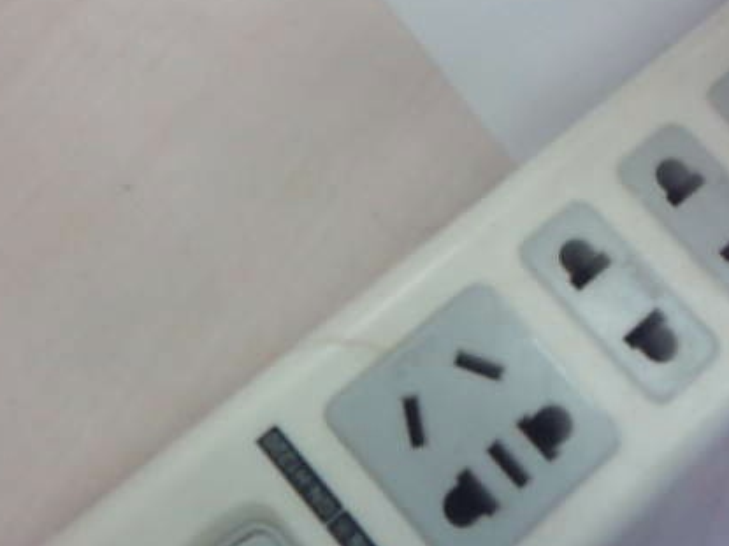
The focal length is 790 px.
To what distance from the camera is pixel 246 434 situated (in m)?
0.119

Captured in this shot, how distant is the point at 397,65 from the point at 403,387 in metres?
0.086

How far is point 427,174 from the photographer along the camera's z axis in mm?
171

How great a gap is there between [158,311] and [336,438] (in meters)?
0.055

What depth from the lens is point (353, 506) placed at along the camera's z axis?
0.117 metres

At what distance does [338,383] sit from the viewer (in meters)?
0.122

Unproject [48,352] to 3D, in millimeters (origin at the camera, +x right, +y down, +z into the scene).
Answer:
(-61, 15, 154)

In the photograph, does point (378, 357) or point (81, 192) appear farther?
point (81, 192)

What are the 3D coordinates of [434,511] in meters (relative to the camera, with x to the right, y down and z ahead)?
(0.010, 0.036, 0.117)

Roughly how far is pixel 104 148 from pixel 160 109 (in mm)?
14

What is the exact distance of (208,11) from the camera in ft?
0.592

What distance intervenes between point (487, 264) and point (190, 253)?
64 mm

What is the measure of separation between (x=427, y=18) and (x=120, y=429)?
0.364 ft

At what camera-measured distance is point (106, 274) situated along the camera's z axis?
16.0 centimetres

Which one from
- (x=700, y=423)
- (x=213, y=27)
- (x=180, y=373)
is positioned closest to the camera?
(x=700, y=423)

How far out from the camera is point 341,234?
16.6cm

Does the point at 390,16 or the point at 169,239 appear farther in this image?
the point at 390,16

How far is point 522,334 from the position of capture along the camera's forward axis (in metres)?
0.125

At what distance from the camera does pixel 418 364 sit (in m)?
0.123

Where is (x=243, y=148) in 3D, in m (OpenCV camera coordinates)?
(-0.025, -0.026, 0.171)

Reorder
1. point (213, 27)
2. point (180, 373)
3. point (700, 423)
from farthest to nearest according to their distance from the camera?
point (213, 27) > point (180, 373) > point (700, 423)

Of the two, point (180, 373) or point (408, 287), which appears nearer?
point (408, 287)

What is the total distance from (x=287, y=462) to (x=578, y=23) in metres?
0.125
